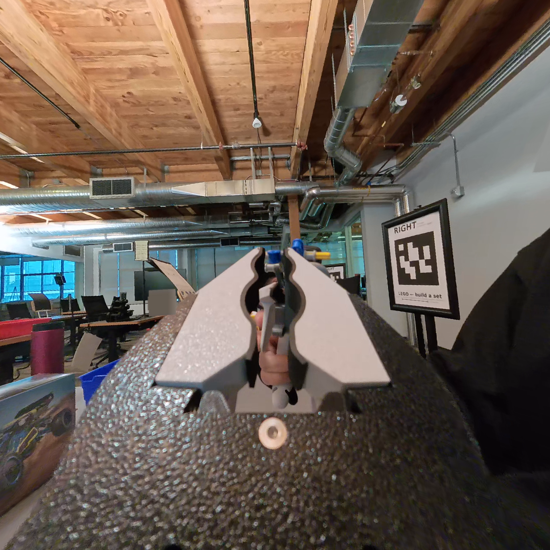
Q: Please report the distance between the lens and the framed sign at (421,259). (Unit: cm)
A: Roughly 68.0 centimeters.
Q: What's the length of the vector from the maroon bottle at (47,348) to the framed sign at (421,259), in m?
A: approx 1.021 meters
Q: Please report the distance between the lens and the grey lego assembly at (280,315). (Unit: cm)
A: 17.9 centimeters or so.
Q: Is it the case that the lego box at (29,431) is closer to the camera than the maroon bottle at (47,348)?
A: yep
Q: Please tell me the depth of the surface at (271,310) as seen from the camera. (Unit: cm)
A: It's about 19.4 centimeters away.
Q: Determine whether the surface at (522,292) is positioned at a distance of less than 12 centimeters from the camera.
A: nope
